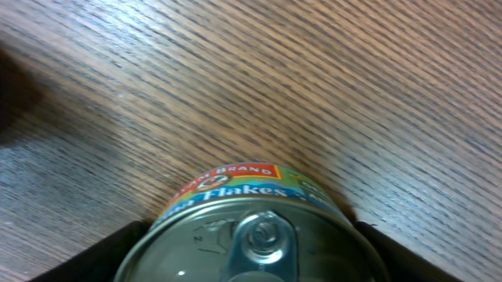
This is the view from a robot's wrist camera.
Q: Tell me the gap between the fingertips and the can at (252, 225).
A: 0.032 metres
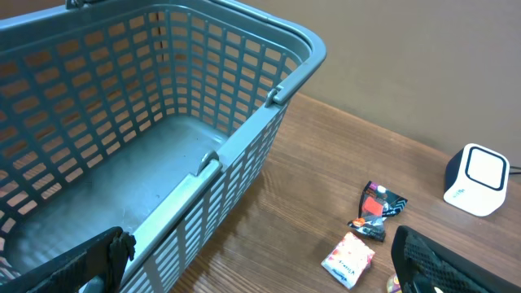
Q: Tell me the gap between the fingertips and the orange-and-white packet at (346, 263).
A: 0.365 metres
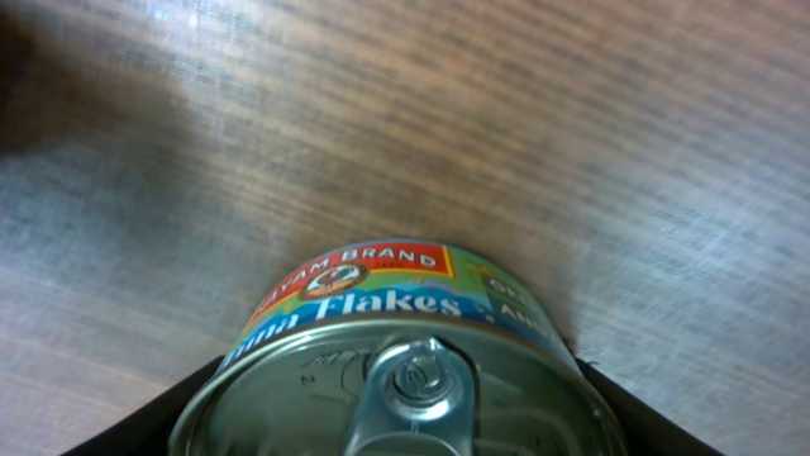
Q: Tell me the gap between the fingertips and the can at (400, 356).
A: 0.034 metres
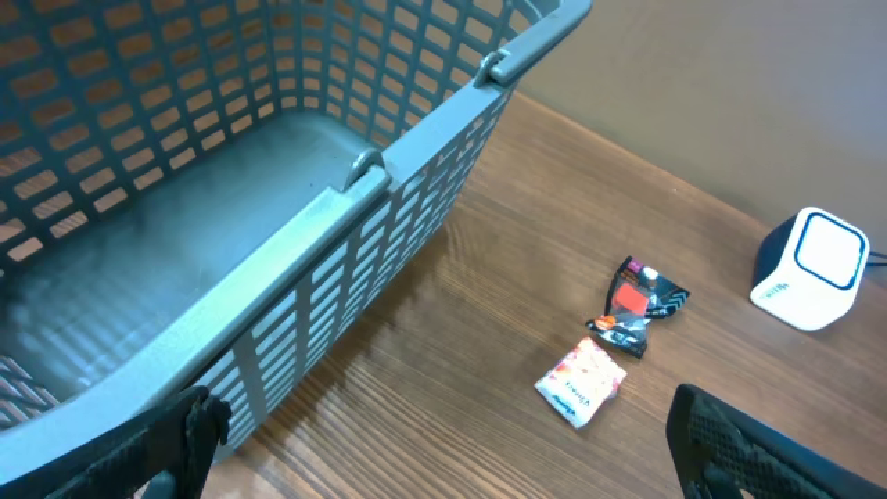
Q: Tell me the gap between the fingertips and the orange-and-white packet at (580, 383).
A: 0.349 metres
